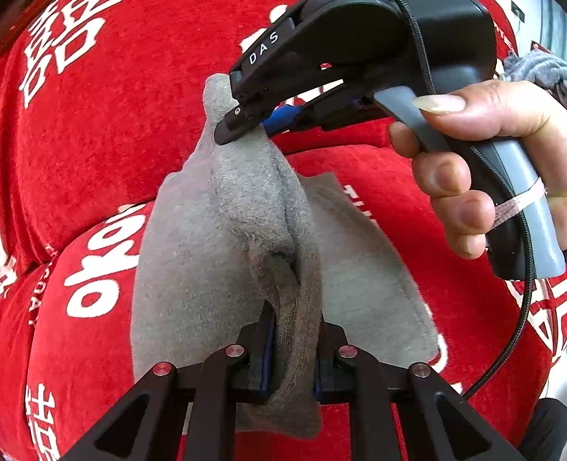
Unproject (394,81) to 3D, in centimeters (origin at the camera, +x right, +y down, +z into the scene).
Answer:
(4.4, -6.2, 7.7)

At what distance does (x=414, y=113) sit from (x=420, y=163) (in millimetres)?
21

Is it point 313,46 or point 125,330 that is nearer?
point 313,46

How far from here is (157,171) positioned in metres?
0.331

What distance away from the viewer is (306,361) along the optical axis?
77mm

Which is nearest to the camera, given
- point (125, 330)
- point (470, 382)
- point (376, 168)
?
point (470, 382)

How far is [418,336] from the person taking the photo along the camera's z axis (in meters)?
0.150

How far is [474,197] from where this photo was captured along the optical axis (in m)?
0.066

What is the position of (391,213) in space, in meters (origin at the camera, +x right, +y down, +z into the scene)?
(0.131, -0.022, 0.269)

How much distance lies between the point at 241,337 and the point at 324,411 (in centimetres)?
10.9

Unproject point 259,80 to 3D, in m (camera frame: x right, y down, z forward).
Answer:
(-0.011, -0.066, 0.089)

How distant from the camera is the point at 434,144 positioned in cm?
7.5

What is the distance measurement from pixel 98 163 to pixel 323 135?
1.229ft

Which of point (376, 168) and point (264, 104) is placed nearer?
point (264, 104)

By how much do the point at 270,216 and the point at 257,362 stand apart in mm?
76

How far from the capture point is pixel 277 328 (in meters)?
0.092

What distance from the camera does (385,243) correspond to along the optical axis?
0.696ft

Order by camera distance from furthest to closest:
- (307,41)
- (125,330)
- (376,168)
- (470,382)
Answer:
1. (376,168)
2. (125,330)
3. (470,382)
4. (307,41)

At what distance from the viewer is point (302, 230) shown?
4.82 inches

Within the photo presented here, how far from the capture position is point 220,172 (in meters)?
0.149

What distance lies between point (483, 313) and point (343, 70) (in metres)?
0.240

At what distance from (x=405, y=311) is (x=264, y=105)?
0.176 metres

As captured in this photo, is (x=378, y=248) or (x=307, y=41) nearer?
(x=307, y=41)
